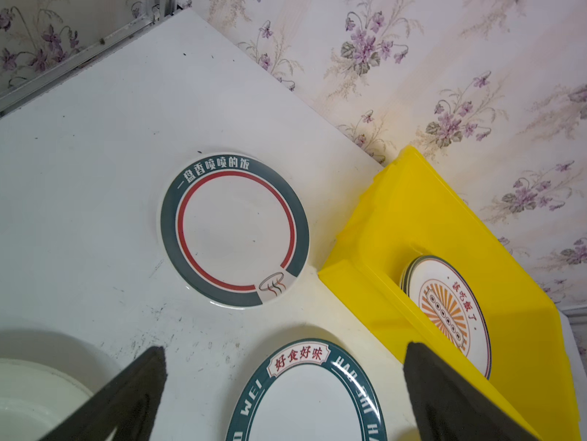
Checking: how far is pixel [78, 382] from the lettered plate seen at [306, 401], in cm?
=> Around 20.1 centimeters, point to point.
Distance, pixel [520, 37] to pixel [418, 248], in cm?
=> I get 32.9 centimeters.
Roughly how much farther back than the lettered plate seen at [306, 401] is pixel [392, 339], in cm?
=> About 5.4 centimeters further away.
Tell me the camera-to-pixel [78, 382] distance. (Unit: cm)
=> That's 18.5 centimeters.
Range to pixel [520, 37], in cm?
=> 36.8 centimeters from the camera.
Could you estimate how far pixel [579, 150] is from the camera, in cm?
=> Close to 44.8 centimeters.
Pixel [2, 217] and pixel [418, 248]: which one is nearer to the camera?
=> Pixel [2, 217] is nearer the lens.
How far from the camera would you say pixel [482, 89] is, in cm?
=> 42.2 centimeters from the camera.
